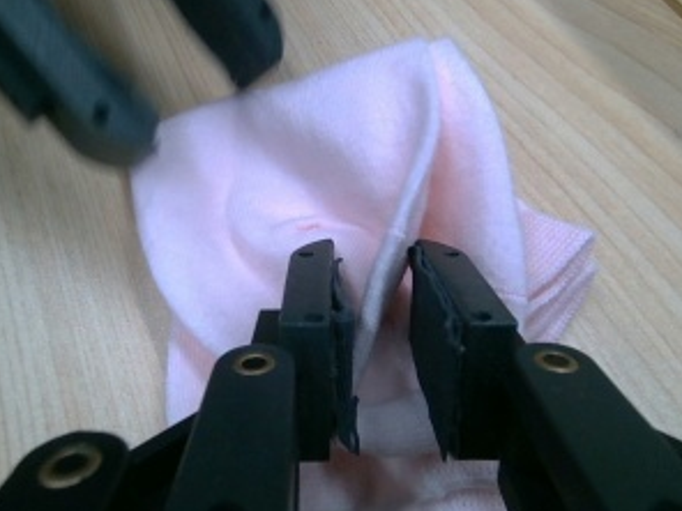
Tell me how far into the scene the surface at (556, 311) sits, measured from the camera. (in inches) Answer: ~4.1 in
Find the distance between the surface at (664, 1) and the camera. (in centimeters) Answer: ~17.5 cm
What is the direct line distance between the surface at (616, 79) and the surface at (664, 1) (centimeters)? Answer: ~4.6 cm
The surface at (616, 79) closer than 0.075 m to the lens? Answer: no
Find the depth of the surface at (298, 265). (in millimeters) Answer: ~85 mm
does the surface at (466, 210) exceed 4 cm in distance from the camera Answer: yes
